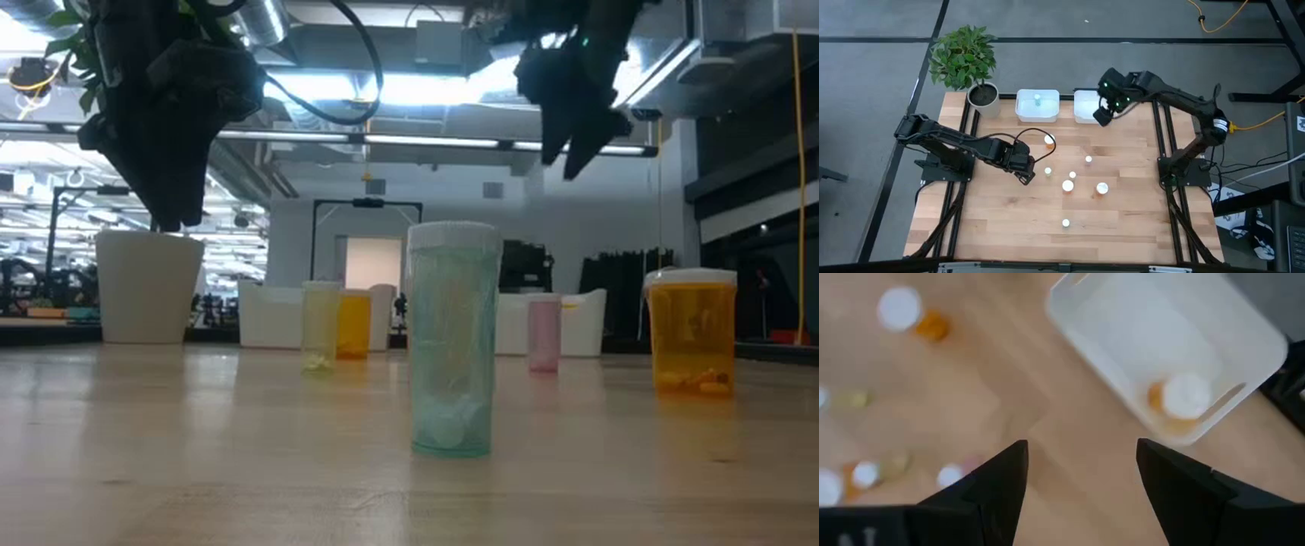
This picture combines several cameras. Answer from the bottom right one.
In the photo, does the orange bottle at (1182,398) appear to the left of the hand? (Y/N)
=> N
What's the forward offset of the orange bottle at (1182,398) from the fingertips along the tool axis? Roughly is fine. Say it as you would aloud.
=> twelve centimetres
